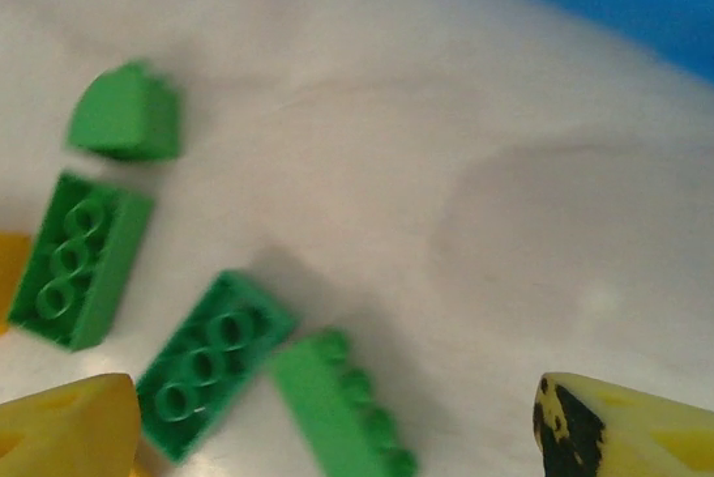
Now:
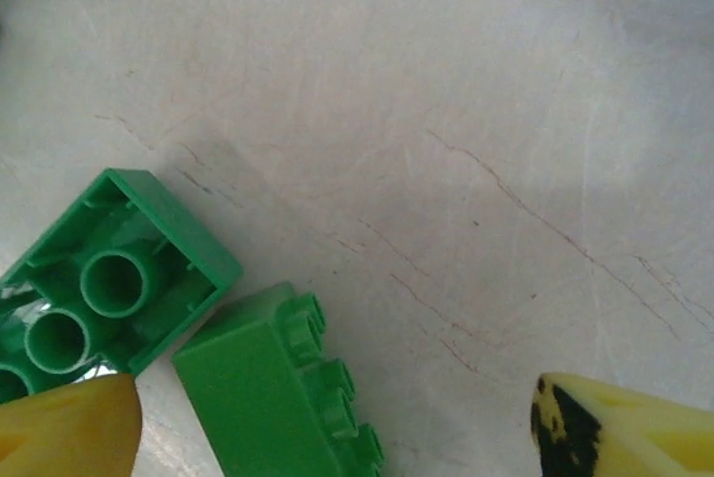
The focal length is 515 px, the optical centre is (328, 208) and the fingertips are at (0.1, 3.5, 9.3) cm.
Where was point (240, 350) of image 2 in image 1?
[299, 358]
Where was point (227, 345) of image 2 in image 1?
[294, 360]
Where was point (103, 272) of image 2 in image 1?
[221, 327]
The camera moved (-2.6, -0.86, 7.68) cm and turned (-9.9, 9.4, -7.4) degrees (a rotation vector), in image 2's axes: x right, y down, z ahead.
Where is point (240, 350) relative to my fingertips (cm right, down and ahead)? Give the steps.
In image 1: (299, 358)
Lens distortion: small
With the camera's turn undone = (299, 358) rotated by (9.9, -9.4, 7.4) degrees = (202, 257)
Parallax in y = 257 − 350 = -93 px
Pixels from centre = 257 − 208 = 49 px
Depth = (focal length × move down − pixels from centre × move ahead) ÷ parallax = (515 × (-0.86) − 49 × 7.68) ÷ (-93) = (-442.9 − 376.32) ÷ (-93) = -819.22 ÷ (-93) = 8.8 cm
Right of the camera = (x − centre x) × depth ÷ focal length = (240 − 328) × 8.8 ÷ 515 = -1.5 cm
Down from the camera = (y − centre y) × depth ÷ focal length = (350 − 208) × 8.8 ÷ 515 = 2.4 cm
Offset = (right, down, depth) − fingertips = (-1.5, 2.4, 8.8) − (0.1, 3.5, 9.3) = (-1.6, -1.1, -0.5) cm
Between the fingers? maybe
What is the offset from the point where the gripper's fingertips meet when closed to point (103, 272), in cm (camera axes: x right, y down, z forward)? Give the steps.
In image 1: (221, 327)
Lens distortion: small
With the camera's turn undone = (221, 327) rotated by (9.9, -9.4, 7.4) degrees = (123, 219)
Parallax in y = 219 − 272 = -53 px
Pixels from centre = 219 − 208 = 11 px
Depth = (focal length × move down − pixels from centre × move ahead) ÷ parallax = (515 × (-0.86) − 11 × 7.68) ÷ (-53) = (-442.9 − 84.48) ÷ (-53) = -527.38 ÷ (-53) = 10.0 cm
Right of the camera = (x − centre x) × depth ÷ focal length = (103 − 328) × 10.0 ÷ 515 = -4.4 cm
Down from the camera = (y − centre y) × depth ÷ focal length = (272 − 208) × 10.0 ÷ 515 = 1.2 cm
Offset = (right, down, depth) − fingertips = (-4.4, 1.2, 10.0) − (0.1, 3.5, 9.3) = (-4.5, -2.3, 0.7) cm
Between the fingers? no
